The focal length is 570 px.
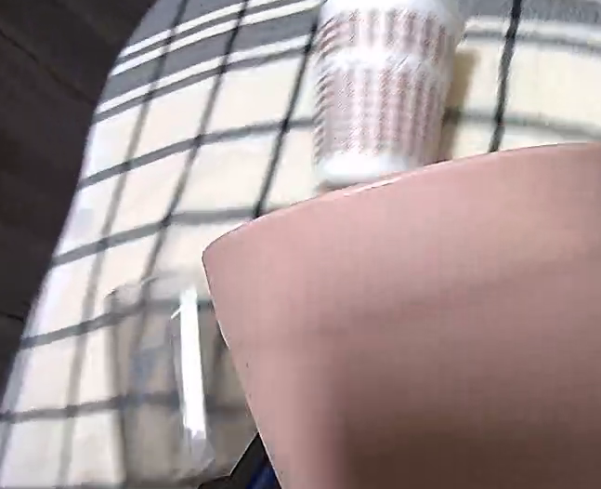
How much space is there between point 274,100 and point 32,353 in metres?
0.233

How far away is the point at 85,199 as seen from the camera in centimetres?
38.7

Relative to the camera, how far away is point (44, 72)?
2.949 ft

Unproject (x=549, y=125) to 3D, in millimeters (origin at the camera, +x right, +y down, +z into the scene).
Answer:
(116, -59, 251)

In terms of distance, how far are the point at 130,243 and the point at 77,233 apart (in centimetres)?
5.8

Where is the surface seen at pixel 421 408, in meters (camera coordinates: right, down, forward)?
(0.014, 0.020, 0.068)

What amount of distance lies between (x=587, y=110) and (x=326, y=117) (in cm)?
12.5

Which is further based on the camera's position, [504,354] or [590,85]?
[590,85]

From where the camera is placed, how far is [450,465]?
68 millimetres

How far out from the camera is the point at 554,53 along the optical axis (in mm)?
261

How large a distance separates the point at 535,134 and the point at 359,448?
8.79 inches

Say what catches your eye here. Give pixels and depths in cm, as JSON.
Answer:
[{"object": "pink cup", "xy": [469, 436], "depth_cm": 6.7}, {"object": "checked cloth", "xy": [562, 27], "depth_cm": 26.4}]

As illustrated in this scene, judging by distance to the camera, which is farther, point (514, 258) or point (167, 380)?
point (167, 380)

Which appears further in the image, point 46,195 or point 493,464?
point 46,195

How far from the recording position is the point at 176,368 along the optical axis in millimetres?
238

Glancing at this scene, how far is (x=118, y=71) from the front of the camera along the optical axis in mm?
422

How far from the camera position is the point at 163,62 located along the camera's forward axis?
39.6 cm

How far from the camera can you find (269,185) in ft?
1.028
